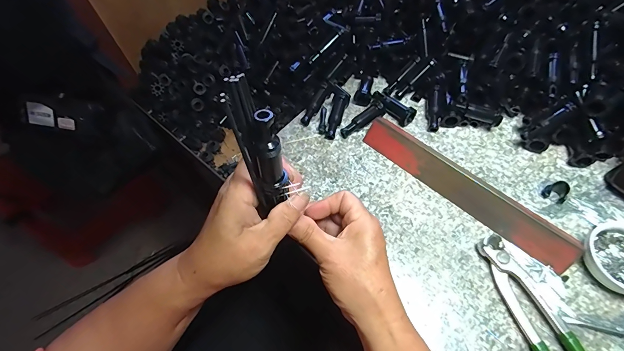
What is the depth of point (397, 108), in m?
0.44
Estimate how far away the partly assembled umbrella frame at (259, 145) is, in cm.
23.4
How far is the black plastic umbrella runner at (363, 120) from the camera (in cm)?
44.3
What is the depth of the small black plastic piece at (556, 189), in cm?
37.6
